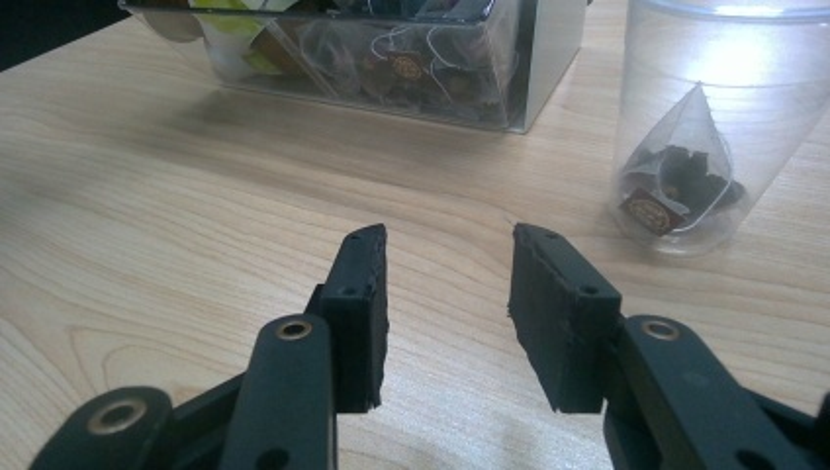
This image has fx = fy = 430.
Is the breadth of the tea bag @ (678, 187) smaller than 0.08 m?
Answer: Yes.
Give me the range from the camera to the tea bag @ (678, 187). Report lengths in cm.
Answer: About 15.3 cm.
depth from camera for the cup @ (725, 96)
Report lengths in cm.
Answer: About 12.1 cm.
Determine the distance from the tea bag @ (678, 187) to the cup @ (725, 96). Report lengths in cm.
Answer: About 3.9 cm.
